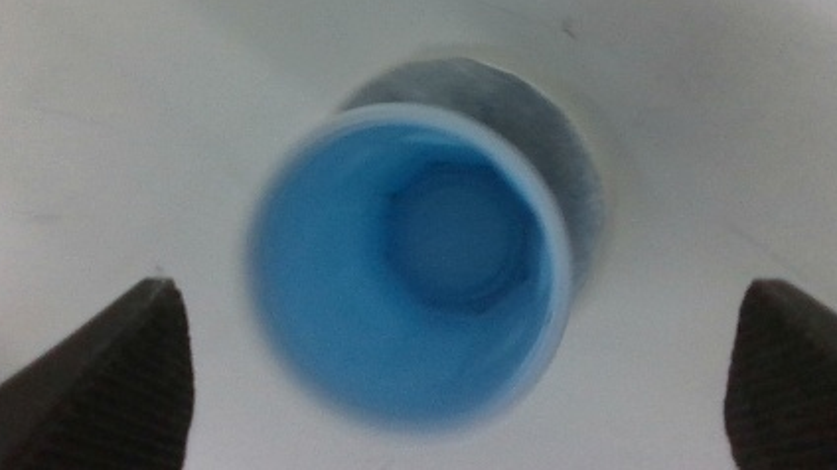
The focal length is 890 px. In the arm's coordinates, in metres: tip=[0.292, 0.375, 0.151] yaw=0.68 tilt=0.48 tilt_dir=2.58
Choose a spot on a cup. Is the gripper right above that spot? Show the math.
Cup: pixel (415, 259)
Going straight down, the gripper lands at: (511, 283)
Gap right in the image ≈ -0.026 m
Gap up in the image ≈ 0.006 m
Image right, in the arm's axes = (cos(yaw), sin(yaw)) = (cos(0.68), sin(0.68)) = (0.778, 0.629)
Image up, in the arm's axes = (-sin(yaw), cos(yaw)) = (-0.629, 0.778)
Move = gap right * image right + gap up * image up = -0.026 * (0.778, 0.629) + 0.006 * (-0.629, 0.778) = (-0.024, -0.012) m
New position = tip + move = (0.292, 0.375) + (-0.024, -0.012) = (0.268, 0.363) m
Length of the move = sqrt((-0.024)^2 + (-0.012)^2) = 0.027 m
Lined up (within 0.02 m)? 0.027 >= 0.02, so no
